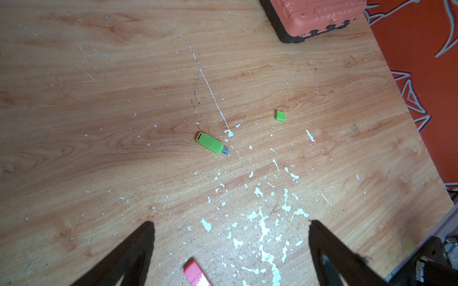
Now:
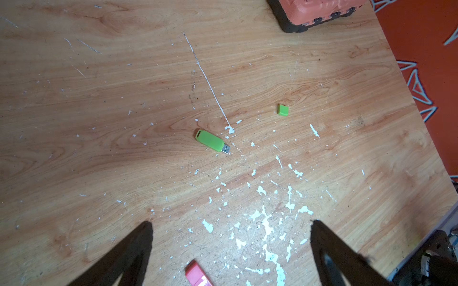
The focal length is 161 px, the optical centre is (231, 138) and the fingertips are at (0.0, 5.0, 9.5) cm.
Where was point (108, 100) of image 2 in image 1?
[115, 103]
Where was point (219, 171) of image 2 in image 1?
[218, 173]
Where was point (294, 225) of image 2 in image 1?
[290, 227]
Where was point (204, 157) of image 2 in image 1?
[204, 159]
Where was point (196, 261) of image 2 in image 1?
[194, 258]
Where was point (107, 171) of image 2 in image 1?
[112, 170]
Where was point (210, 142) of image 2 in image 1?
[210, 145]
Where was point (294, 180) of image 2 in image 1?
[290, 183]
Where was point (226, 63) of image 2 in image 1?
[226, 70]
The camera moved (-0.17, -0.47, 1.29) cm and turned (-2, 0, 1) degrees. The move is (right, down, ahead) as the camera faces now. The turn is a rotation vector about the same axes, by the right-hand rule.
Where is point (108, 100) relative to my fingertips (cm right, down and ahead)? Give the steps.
Match in image 1: (115, 103)
Lens distortion: small
With the camera's turn undone = (115, 103) rotated by (2, 0, -1) degrees = (113, 99)
Parallax in x = 113 - 108 = 5 px, too small to triangulate
Estimated depth ≈ 21.9 cm
Right of the camera ≈ -16.9 cm
Down from the camera ≈ -4.9 cm
Offset = (right, down, depth) - fingertips = (-16.9, -4.9, 21.9) - (0.0, 5.0, 9.5) = (-16.9, -9.9, 12.4) cm
Would the fingertips close on that exact spot? no
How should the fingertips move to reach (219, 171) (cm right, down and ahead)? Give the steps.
Match in image 1: (218, 173)
Lens distortion: small
With the camera's turn undone = (218, 173) rotated by (2, 0, -1) degrees = (219, 167)
Parallax in y = 167 - 171 = -4 px, too small to triangulate
Estimated depth ≈ 24.7 cm
Right of the camera ≈ -1.9 cm
Down from the camera ≈ 4.8 cm
Offset = (right, down, depth) - fingertips = (-1.9, 4.8, 24.7) - (0.0, 5.0, 9.5) = (-1.9, -0.2, 15.2) cm
Would the fingertips close on that exact spot? no
